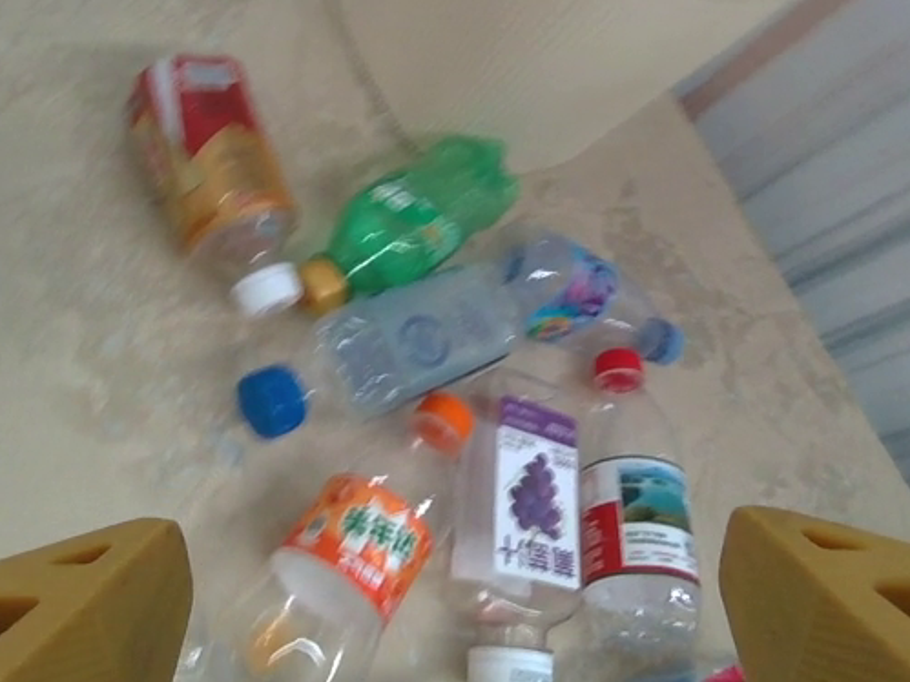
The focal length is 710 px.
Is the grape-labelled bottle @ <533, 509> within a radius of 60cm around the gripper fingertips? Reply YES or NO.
YES
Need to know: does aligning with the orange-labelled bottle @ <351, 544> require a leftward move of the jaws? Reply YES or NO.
YES
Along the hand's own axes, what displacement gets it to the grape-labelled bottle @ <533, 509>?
right by 4.4cm; down by 19.3cm; forward by 20.9cm
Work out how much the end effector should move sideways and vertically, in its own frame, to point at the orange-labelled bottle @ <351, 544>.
left by 3.9cm; down by 15.0cm
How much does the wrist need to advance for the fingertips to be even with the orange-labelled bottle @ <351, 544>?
approx. 14.3cm
